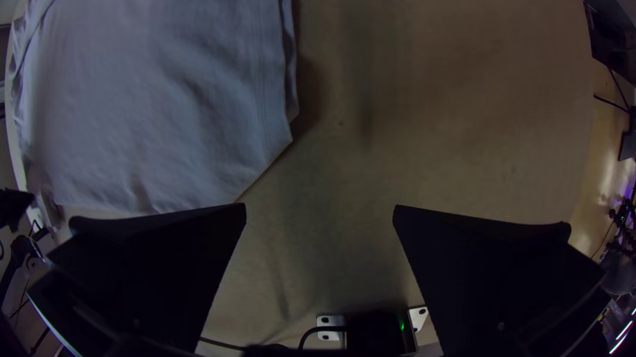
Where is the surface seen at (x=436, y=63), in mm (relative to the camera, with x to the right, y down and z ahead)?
(74, -69, 121)

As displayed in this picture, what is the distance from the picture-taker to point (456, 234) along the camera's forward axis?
6.3 cm

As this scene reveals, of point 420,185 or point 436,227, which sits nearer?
point 436,227

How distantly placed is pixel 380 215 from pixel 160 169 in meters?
0.170

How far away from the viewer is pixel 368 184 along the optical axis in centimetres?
15.4

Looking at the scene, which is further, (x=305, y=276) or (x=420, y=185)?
(x=305, y=276)

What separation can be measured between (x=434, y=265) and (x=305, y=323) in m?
0.196

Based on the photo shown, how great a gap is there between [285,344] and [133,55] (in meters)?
0.341

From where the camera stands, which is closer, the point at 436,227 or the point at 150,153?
the point at 436,227

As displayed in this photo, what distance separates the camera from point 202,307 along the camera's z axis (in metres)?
0.070

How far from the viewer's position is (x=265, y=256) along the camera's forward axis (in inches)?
7.19

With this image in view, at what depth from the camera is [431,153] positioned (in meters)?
0.144

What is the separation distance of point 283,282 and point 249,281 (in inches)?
1.28

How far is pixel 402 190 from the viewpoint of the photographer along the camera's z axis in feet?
0.507

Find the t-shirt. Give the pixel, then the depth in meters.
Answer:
[161, 110], 0.141 meters

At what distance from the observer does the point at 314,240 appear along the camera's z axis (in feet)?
0.568

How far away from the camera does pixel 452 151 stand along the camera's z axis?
0.142 m

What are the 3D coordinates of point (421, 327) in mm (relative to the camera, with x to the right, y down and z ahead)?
(116, 176, 215)
